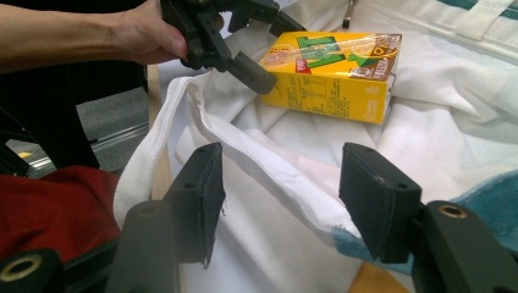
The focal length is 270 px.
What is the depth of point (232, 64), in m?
0.213
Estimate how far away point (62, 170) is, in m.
0.360
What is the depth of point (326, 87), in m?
0.202
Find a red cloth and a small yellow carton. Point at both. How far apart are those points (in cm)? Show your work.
Red cloth: pixel (56, 214), depth ≈ 26.8 cm
Small yellow carton: pixel (334, 67), depth ≈ 20.0 cm
Difference across the image ≈ 29.2 cm
Depth difference = 26.8 - 20.0 = 6.8 cm
Total distance = √(difference across the image² + depth difference²) = √(29.2² + 6.8²) = 30.0 cm
